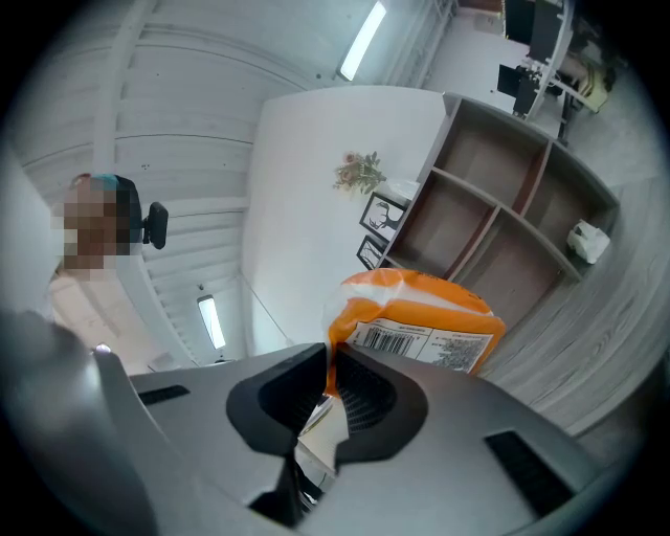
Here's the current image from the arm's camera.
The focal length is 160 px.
[request] Give the pixel coordinates of any pack.
[reply] [419, 315]
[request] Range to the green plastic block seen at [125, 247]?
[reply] I don't see the green plastic block anywhere in the frame.
[request] Of point [236, 307] and point [469, 196], which sits deeper in the scene?
[reply] As for point [236, 307] and point [469, 196], the farther away is point [236, 307].
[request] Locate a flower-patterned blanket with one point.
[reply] This image doesn't seem to have a flower-patterned blanket in it.
[request] Quick one: depth of point [351, 331]?
[reply] The distance between the lens and point [351, 331] is 0.102 metres.
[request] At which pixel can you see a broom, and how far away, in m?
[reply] The camera can't see the broom from here.
